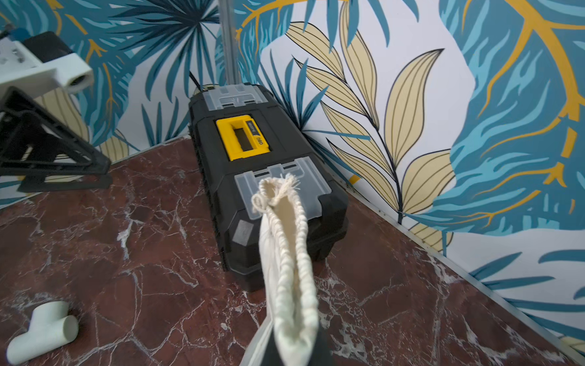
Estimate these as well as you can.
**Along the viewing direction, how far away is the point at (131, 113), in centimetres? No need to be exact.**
Looking through the camera, the point at (131, 113) is about 62 cm away.

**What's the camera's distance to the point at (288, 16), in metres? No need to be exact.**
The point at (288, 16) has a depth from the camera of 0.52 m.

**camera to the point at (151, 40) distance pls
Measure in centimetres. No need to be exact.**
The camera is separated from the point at (151, 40) by 56 cm.

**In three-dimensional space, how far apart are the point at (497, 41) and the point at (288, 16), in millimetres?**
Measured in 3D, the distance from the point at (497, 41) to the point at (288, 16) is 414 mm.

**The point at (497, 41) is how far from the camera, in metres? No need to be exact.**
In this image, the depth of the point at (497, 41) is roughly 0.31 m.

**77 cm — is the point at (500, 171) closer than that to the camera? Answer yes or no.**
yes

